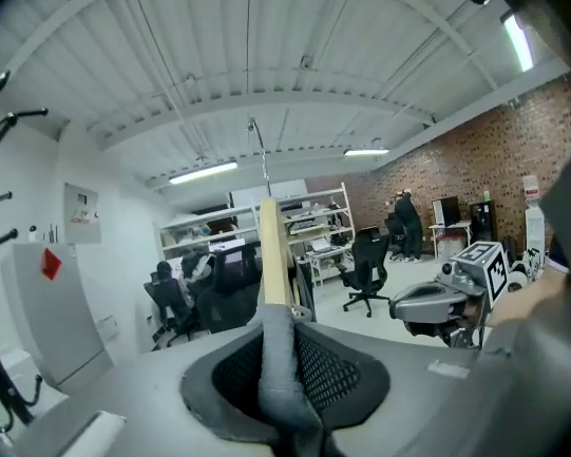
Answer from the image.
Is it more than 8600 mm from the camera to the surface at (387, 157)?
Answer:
no
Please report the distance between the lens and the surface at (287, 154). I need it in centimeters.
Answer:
approximately 312.8 cm
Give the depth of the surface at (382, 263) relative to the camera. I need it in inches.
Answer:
approximately 67.3 in
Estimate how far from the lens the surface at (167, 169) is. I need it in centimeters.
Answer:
approximately 243.6 cm
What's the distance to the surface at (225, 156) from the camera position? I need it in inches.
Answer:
approximately 108.1 in
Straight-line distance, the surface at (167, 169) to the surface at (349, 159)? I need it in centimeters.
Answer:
approximately 414.0 cm
